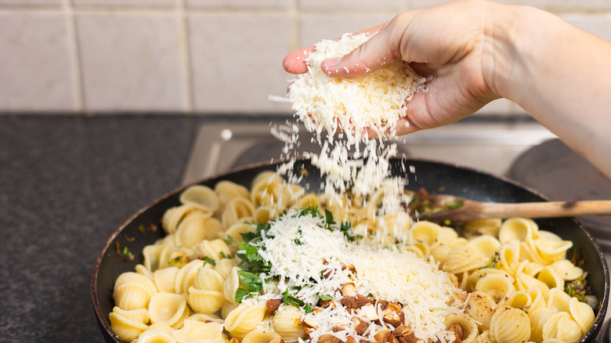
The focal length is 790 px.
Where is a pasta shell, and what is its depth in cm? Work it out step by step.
Pixel: (178, 216)
Endpoints: (161, 224), (202, 207)
Size in the image = √((202 - 161)² + (224 - 207)²) = 44 px
Actual size ≈ 2.6 cm
Distance from the camera = focal length × actual size / size in the image = 790 × 2.6 / 44 = 46.7 cm
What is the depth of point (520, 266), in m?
0.434
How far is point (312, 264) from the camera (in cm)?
40.8
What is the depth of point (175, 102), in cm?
65.4
